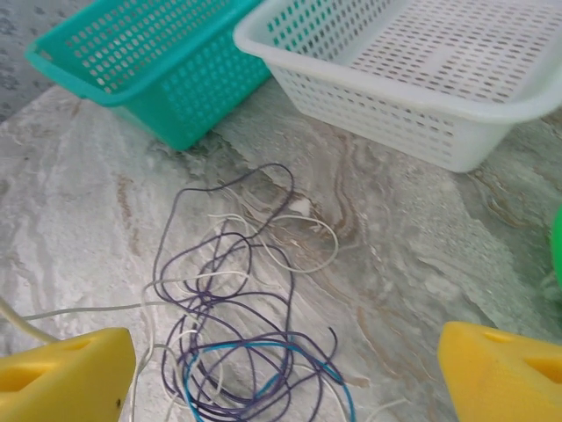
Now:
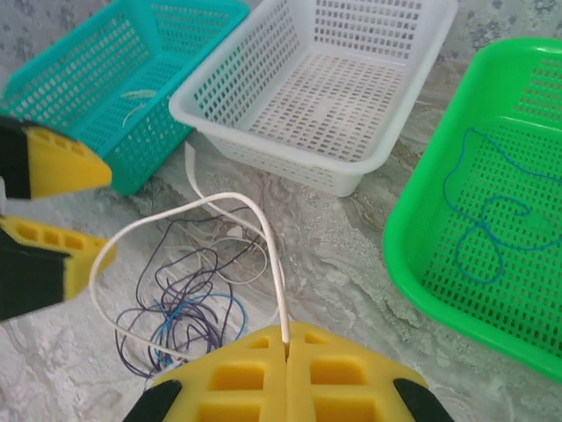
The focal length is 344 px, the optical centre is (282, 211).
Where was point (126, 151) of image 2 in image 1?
[177, 90]
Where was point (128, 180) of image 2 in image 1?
[180, 130]
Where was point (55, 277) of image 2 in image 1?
moved
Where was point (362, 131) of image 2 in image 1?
[494, 87]
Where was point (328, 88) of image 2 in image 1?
[448, 33]
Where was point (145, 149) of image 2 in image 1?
[202, 94]
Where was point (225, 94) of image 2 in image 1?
[308, 32]
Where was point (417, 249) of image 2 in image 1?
out of view
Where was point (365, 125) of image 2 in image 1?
[501, 79]
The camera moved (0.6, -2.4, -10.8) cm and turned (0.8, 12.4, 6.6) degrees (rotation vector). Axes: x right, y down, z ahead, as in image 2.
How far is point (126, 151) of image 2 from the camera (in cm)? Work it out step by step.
Same point in image 1: (177, 90)
Lens distortion: small
Without the rotation = (177, 90) rotated by (-0.8, -12.4, -6.6) degrees = (74, 102)
Parallax in x = 74 - 126 = -52 px
Pixels from centre = 74 - 282 = -208 px
Depth = (focal length * move right - pixels from centre * move ahead) / parallax = (344 * 0.6 - (-208) * (-10.8)) / (-52) = (206.4 - 2246.4) / (-52) = -2040 / (-52) = 39.2 cm
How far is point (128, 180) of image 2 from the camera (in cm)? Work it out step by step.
Same point in image 1: (180, 130)
Lens distortion: small
Without the rotation = (180, 130) rotated by (-0.8, -12.4, -6.6) degrees = (83, 145)
Parallax in x = 83 - 128 = -45 px
Pixels from centre = 83 - 282 = -199 px
Depth = (focal length * move right - pixels from centre * move ahead) / parallax = (344 * 0.6 - (-199) * (-10.8)) / (-45) = (206.4 - 2149.2) / (-45) = -1942.8 / (-45) = 43.2 cm
